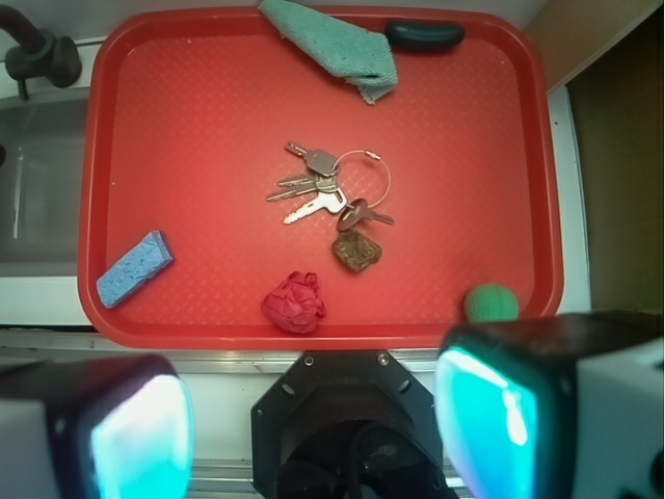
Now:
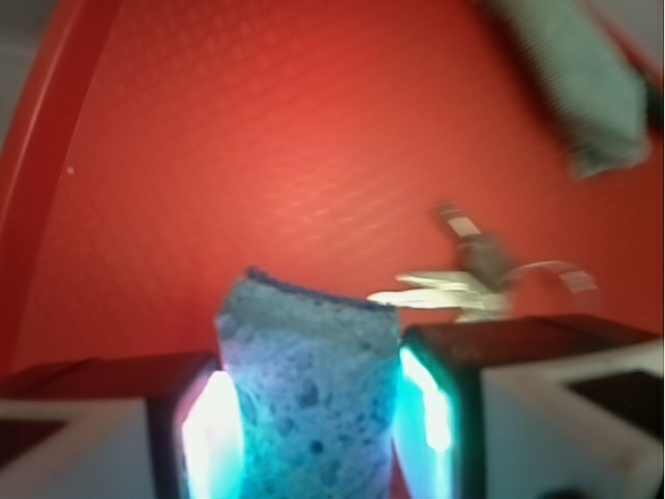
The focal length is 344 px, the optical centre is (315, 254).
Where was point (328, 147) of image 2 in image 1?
[234, 144]
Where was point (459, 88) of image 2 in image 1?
[295, 96]
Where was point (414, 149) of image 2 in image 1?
[277, 133]
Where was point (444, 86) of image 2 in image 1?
[286, 98]
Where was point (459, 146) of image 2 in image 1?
[301, 124]
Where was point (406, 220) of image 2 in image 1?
[282, 168]
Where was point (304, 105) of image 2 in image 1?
[219, 128]
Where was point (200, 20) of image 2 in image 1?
[163, 105]
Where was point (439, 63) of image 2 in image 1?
[280, 87]
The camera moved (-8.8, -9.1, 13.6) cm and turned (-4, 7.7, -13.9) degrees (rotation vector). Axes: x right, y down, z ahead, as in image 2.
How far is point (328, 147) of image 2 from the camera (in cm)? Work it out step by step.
Same point in image 1: (234, 144)
Lens distortion: small
Without the rotation = (234, 144) rotated by (4, -7.7, 13.9) degrees = (215, 89)
Parallax in x = 215 - 328 = -113 px
Pixels from centre = 215 - 315 = -100 px
Depth = (focal length * move right - pixels from centre * move ahead) / parallax = (344 * (-8.8) - (-100) * 13.6) / (-113) = (-3027.2 - (-1360)) / (-113) = -1667.2 / (-113) = 14.8 cm
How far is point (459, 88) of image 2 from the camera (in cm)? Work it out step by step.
Same point in image 1: (295, 96)
Lens distortion: small
Without the rotation = (295, 96) rotated by (4, -7.7, 13.9) degrees = (291, 58)
Parallax in x = 291 - 459 = -168 px
Pixels from centre = 291 - 315 = -24 px
Depth = (focal length * move right - pixels from centre * move ahead) / parallax = (344 * (-8.8) - (-24) * 13.6) / (-168) = (-3027.2 - (-326.4)) / (-168) = -2700.8 / (-168) = 16.1 cm
